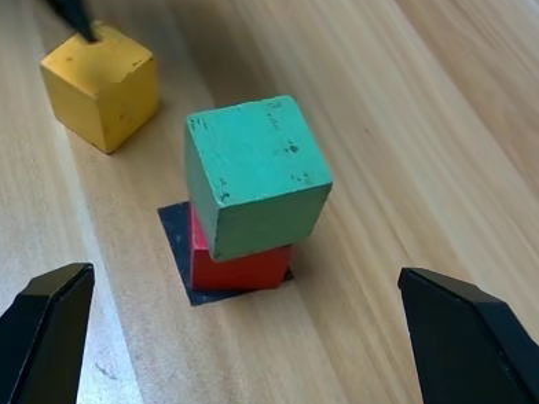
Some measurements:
[request] Checking: how far is the yellow block at (101,83) from the red block at (256,271)? Round it. Don't use digits.
[reply] Twelve centimetres
[request] What's the actual width across the yellow block at (101,83)? Round it. Don't use digits.
[reply] Five centimetres
[request] Quick one: depth of the green block at (256,168)? Round it. Don't use digits.
[reply] Nineteen centimetres
